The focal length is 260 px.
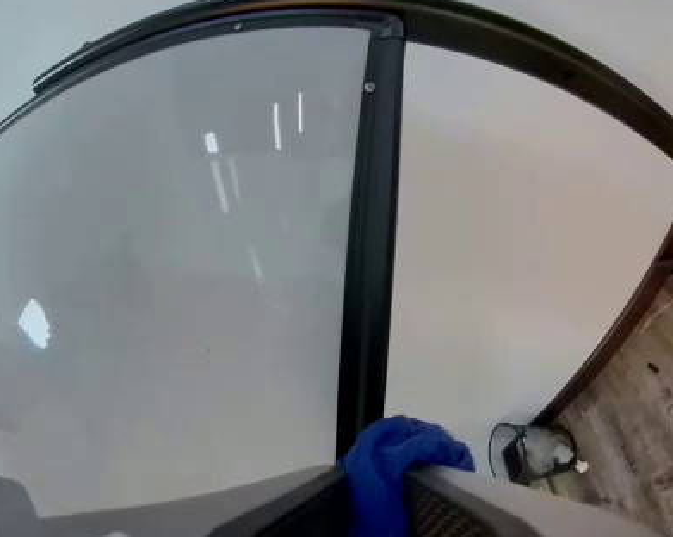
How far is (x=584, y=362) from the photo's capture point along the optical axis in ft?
1.800

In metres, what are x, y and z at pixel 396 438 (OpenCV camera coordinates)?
(0.024, 0.069, 0.089)

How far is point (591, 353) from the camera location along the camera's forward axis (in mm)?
531

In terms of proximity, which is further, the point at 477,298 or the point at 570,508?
the point at 477,298

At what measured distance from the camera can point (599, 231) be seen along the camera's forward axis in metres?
0.386

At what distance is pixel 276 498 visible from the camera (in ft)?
0.198

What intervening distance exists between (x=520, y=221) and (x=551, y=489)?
41.43 inches

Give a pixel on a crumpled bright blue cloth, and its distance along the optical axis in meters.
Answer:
(389, 489), 0.076 meters

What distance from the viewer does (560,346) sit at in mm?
529

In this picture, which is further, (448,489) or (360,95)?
(360,95)

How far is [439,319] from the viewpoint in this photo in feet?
1.717

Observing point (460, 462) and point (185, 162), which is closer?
point (460, 462)

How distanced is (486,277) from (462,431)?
64.8 centimetres

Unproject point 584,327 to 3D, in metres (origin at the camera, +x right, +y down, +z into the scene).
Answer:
(0.649, 0.119, 0.493)

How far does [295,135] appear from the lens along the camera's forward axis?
5.08 inches

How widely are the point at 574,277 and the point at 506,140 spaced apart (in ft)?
1.116

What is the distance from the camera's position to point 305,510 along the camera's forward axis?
0.060 m

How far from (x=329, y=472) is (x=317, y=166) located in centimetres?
13.4
